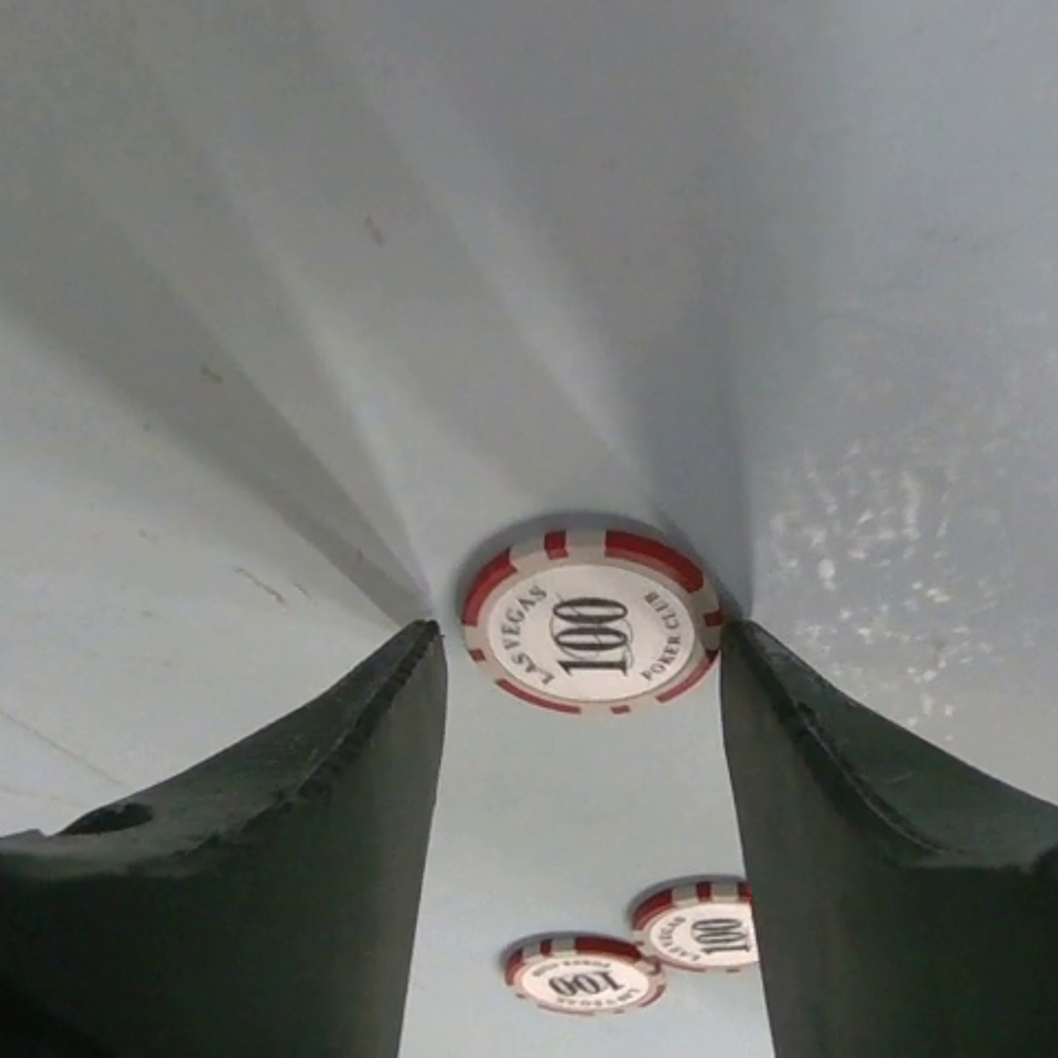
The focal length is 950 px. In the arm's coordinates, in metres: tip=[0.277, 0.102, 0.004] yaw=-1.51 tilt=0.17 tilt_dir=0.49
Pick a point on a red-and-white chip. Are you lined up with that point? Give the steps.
Red-and-white chip: pixel (591, 616)
Spot straight below the gripper: (578, 644)
Offset right in the picture ≈ 0.002 m
Offset up in the picture ≈ 0.008 m
Picture right, in the arm's axes = (cos(yaw), sin(yaw)) = (cos(-1.51), sin(-1.51)) = (0.061, -0.998)
Picture up, in the arm's axes = (-sin(yaw), cos(yaw)) = (0.998, 0.061)
Move = offset right × picture right + offset up × picture up = 0.002 × (0.061, -0.998) + 0.008 × (0.998, 0.061) = (0.008, -0.002) m
Target = tip + move = (0.277, 0.102) + (0.008, -0.002) = (0.285, 0.100) m
Distance to move = √(0.008² + (-0.002)²) = 0.008 m
Lined up (within 0.02 m)? 0.008 < 0.02, so yes
